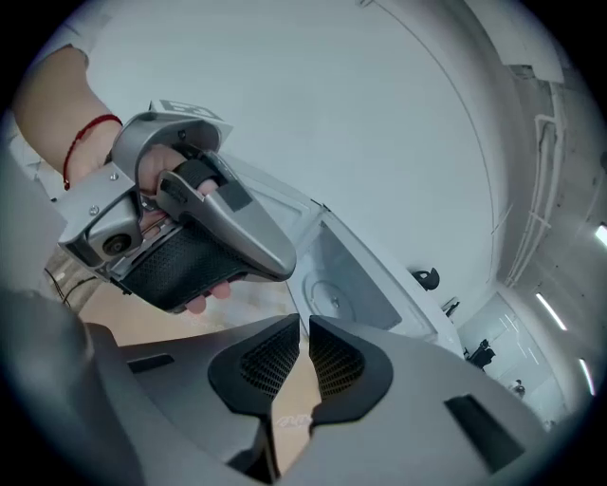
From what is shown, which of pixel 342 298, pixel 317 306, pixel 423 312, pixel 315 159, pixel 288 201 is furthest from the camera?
pixel 315 159

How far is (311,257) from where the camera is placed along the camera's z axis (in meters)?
0.479

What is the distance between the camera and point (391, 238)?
0.846 metres

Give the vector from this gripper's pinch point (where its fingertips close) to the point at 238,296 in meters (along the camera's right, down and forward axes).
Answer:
(-0.145, 0.065, 0.193)

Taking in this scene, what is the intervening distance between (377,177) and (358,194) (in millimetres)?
130

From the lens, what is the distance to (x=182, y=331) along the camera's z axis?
17.5cm

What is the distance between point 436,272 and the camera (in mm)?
947

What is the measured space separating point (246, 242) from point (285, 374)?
8.7cm

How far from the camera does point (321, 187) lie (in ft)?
2.097

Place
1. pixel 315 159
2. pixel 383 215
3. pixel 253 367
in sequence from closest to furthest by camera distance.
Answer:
pixel 253 367 < pixel 315 159 < pixel 383 215

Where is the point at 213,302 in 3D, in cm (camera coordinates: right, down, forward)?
(-18.7, 11.8, 25.3)

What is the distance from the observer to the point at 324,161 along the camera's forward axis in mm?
576

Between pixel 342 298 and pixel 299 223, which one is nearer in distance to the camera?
pixel 299 223

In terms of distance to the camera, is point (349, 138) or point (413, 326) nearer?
point (413, 326)

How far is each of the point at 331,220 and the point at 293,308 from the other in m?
0.247

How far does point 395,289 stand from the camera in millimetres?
195

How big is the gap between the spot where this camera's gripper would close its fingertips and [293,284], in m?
0.286

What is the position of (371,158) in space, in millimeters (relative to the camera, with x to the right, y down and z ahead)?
(308, -401, 578)

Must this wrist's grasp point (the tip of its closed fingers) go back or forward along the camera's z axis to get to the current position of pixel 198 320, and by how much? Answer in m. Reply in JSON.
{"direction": "forward", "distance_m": 0.102}

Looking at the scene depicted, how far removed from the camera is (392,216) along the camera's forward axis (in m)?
0.758

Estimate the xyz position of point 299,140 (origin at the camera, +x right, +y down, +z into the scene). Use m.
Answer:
(-0.026, -0.433, 0.523)

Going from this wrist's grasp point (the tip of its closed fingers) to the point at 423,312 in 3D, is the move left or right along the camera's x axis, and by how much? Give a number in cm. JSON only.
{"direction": "right", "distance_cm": 17.1}

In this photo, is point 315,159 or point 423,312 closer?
point 423,312

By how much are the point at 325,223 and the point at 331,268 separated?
0.862 feet

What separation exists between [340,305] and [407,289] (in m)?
0.263

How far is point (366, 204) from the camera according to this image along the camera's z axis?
70.3 cm

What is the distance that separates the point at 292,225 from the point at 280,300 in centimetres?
19.8
